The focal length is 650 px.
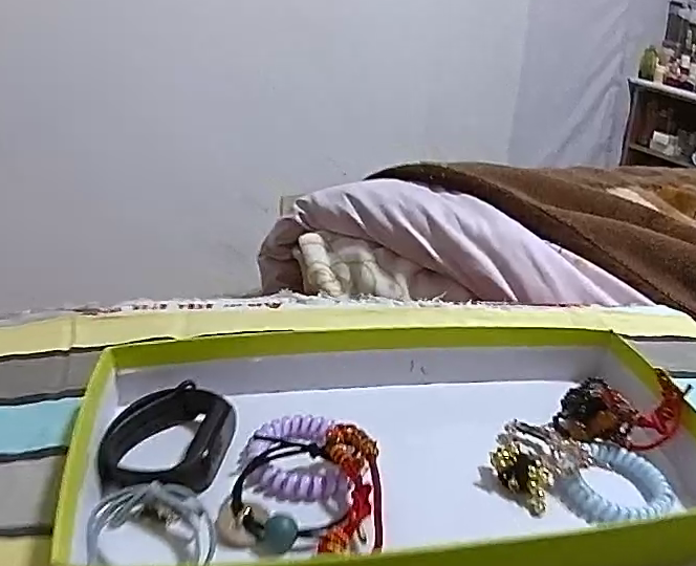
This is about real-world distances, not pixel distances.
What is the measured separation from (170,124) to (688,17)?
212.7 centimetres

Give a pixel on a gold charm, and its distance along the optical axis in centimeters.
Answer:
(518, 470), 25.9 centimeters

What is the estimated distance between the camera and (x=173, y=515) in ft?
0.744

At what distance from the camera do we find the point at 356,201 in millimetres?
709

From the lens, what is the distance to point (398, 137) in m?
1.625

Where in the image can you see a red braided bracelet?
[356,481]

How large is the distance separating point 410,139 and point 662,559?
151.6 cm

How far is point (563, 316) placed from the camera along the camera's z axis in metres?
0.440

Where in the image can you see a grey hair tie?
[146,523]

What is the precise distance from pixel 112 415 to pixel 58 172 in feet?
3.250

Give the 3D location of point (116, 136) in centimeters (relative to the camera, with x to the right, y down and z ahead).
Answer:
(-44.0, -30.5, 118.7)

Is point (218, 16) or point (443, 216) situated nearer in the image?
point (443, 216)

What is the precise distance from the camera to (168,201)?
4.275ft

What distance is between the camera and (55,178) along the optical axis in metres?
1.134

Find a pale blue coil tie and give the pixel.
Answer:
(617, 486)

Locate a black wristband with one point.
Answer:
[166, 435]

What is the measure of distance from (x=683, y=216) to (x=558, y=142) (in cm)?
125.5

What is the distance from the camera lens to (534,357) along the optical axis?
0.350m

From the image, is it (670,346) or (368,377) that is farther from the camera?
(670,346)

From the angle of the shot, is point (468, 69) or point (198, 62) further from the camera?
point (468, 69)

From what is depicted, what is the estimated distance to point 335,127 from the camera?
1499 mm

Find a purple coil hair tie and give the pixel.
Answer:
(297, 461)

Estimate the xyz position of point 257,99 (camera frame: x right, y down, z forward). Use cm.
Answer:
(-19.1, -40.5, 135.0)
